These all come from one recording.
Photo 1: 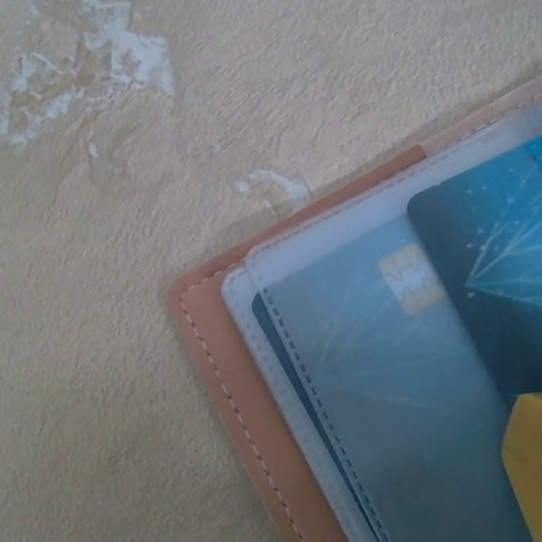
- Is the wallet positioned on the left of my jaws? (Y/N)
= N
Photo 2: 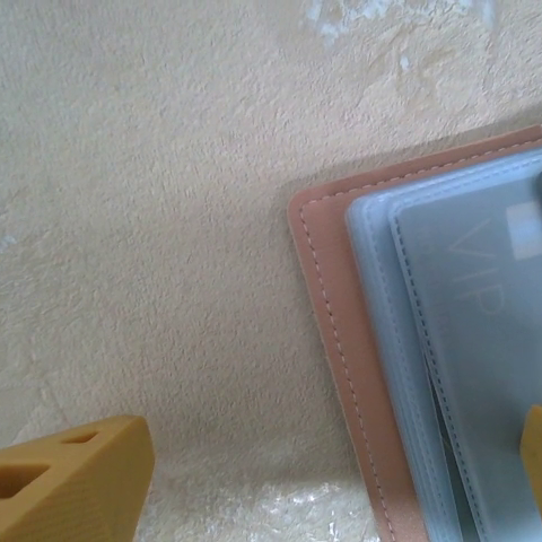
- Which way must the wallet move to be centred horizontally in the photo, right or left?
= left
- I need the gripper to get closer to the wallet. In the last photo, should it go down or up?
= up
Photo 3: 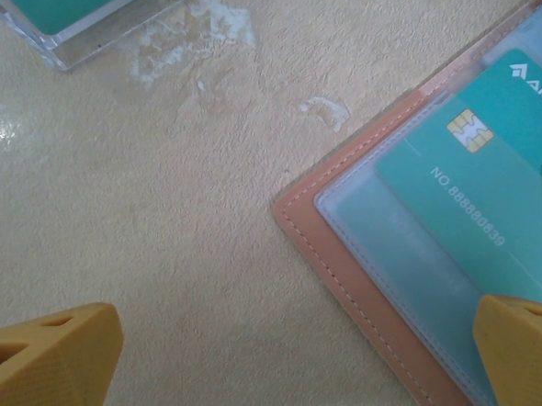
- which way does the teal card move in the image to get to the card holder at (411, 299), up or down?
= down
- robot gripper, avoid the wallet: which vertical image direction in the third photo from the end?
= up
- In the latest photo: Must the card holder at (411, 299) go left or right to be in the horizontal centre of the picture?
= left
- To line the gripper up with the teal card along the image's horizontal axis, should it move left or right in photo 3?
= right
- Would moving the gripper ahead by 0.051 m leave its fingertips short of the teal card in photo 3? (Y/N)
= N
